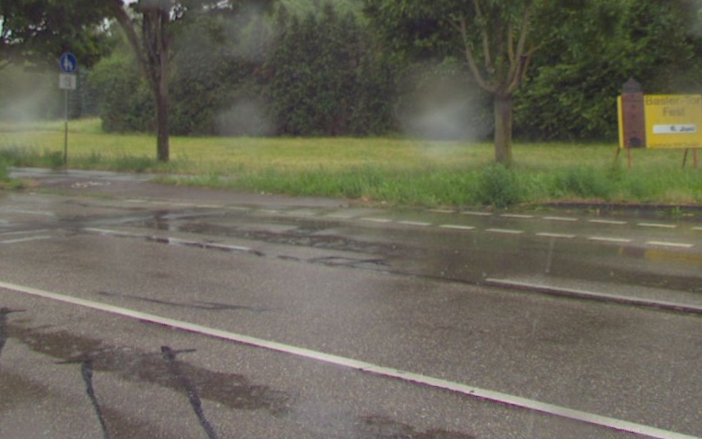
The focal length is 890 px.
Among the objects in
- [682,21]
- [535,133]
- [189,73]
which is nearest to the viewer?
[682,21]

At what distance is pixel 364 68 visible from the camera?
183ft

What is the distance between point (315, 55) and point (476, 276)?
40619mm

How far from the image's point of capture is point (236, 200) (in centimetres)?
1760

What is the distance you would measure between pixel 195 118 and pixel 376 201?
51.2m

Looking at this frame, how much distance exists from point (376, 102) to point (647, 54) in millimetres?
17023

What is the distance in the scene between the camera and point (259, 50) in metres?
63.3

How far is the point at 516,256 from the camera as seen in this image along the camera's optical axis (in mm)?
15821

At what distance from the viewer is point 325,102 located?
2286 inches

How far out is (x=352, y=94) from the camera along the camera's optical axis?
190ft

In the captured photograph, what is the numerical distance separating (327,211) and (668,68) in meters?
31.2

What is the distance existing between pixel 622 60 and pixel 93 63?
2534cm

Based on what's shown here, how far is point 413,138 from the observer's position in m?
52.6

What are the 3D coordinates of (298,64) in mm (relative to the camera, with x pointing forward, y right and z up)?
(60723, -3618, 10329)

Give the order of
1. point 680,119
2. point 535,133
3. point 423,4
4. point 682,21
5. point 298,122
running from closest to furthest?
point 423,4, point 680,119, point 682,21, point 535,133, point 298,122

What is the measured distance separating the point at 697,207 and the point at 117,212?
9424 millimetres

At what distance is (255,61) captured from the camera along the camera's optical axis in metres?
63.8

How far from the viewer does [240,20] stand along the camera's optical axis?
960 inches

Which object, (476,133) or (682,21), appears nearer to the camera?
(682,21)

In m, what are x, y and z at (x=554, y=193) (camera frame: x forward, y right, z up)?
(15.84, 3.42, 0.47)

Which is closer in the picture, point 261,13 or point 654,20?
point 261,13

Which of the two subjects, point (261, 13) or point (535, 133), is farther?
point (535, 133)

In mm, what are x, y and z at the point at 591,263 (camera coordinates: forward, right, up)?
(15759, 3958, -670)
